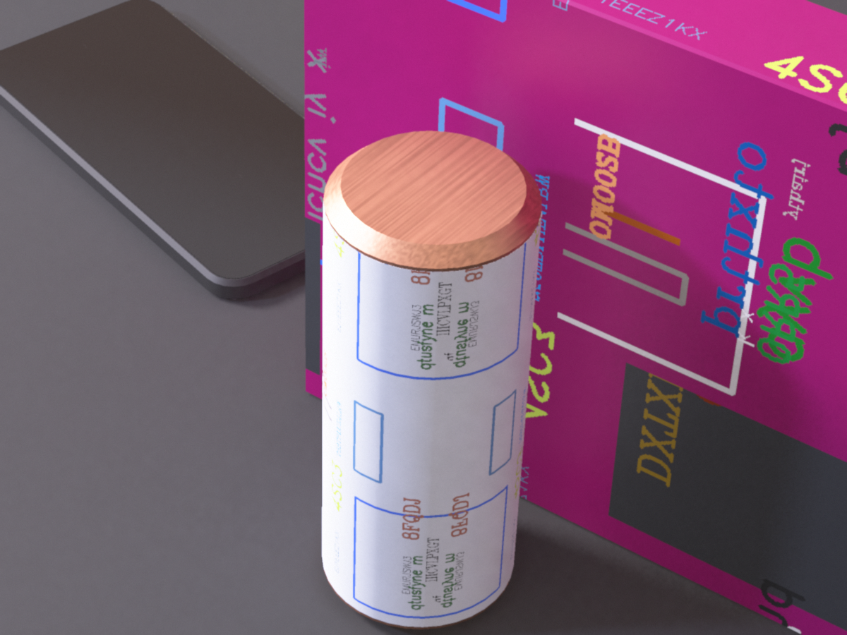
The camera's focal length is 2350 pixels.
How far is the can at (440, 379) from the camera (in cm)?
59.6
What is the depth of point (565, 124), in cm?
58.6
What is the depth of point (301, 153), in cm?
78.4
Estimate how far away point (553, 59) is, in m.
0.577
